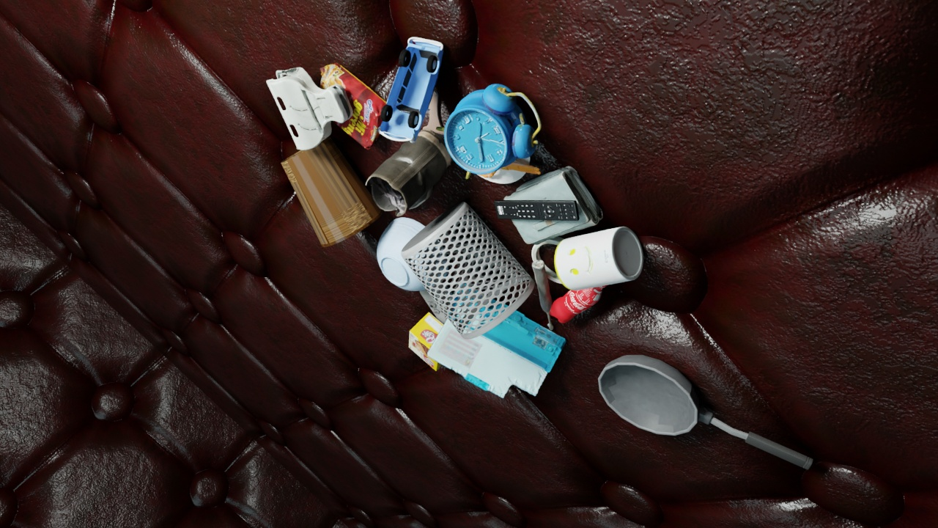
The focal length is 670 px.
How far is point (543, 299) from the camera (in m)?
1.16
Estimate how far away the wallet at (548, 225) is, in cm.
101.6
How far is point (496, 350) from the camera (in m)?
1.25
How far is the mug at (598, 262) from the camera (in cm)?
100.6
